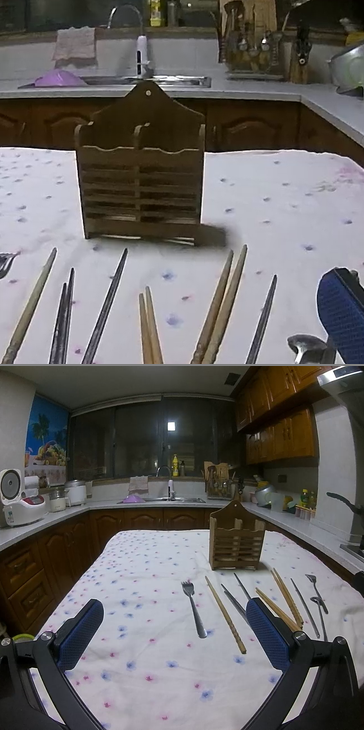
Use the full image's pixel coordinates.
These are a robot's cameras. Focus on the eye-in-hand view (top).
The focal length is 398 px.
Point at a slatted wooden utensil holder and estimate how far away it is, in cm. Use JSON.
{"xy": [141, 164], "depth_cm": 44.2}
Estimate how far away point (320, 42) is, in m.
1.805
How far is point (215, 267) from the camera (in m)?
0.409
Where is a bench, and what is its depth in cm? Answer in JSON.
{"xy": [271, 177], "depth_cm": 66.6}
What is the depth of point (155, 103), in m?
0.485
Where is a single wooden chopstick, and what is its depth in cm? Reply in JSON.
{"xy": [21, 331], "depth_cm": 30.5}
